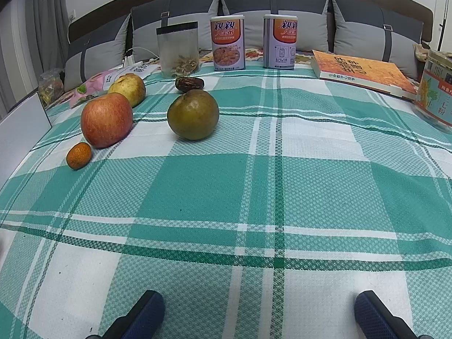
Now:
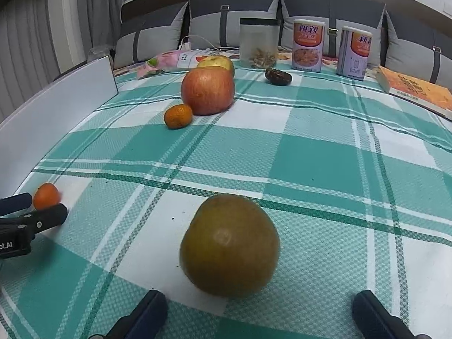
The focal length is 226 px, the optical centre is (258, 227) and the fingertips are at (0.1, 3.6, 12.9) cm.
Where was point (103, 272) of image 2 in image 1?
[22, 325]
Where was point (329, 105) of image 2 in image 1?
[235, 106]
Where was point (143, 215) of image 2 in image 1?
[43, 270]
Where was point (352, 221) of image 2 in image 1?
[214, 259]
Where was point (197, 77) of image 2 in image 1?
[88, 112]
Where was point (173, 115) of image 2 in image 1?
[71, 157]
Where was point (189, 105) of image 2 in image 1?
[89, 140]
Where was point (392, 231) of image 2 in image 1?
[270, 264]
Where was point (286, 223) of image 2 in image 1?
[142, 270]
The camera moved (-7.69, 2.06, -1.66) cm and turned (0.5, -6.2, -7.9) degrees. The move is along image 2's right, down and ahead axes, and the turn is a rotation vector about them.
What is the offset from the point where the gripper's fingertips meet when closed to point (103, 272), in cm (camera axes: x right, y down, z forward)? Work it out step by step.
In image 1: (22, 325)
Lens distortion: too large to triangulate
Estimated depth ≈ 11.9 cm
Right of the camera ≈ -10.0 cm
Down from the camera ≈ 2.9 cm
From the fingertips = (right, down, depth) - fingertips = (-10.0, 2.9, 11.9) - (0.1, 3.6, 12.9) = (-10.1, -0.7, -1.0) cm
Between the fingers? no
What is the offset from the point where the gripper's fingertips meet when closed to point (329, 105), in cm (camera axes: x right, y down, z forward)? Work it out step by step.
In image 1: (235, 106)
Lens distortion: too large to triangulate
Estimated depth ≈ 26.2 cm
Right of the camera ≈ 9.6 cm
Down from the camera ≈ -16.7 cm
From the fingertips = (right, down, depth) - fingertips = (9.6, -16.7, 26.2) - (0.1, 3.6, 12.9) = (9.5, -20.3, 13.3) cm
Between the fingers? no
